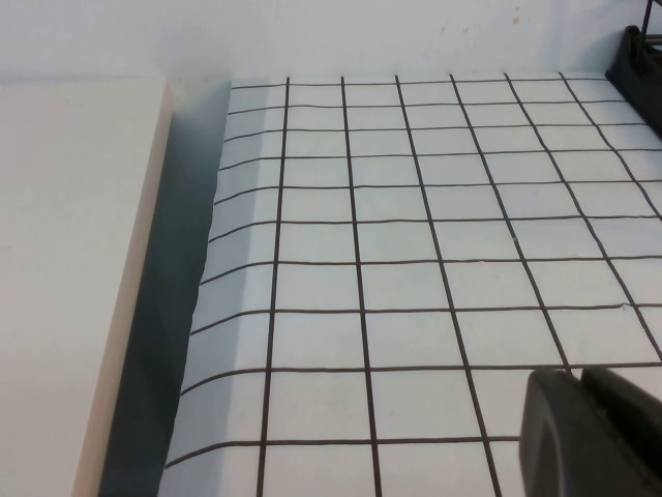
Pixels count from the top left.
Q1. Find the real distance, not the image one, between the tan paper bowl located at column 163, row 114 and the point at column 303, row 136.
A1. I can't tell, because I don't see any tan paper bowl.

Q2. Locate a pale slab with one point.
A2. column 71, row 259

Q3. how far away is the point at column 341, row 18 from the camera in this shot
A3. 57.1cm

